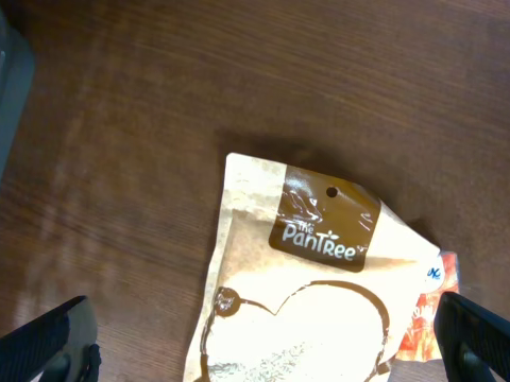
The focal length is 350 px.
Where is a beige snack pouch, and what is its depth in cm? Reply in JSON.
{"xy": [320, 263], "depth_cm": 24.5}
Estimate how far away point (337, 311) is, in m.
0.246
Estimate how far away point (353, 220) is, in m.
0.240
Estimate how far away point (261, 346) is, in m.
0.259
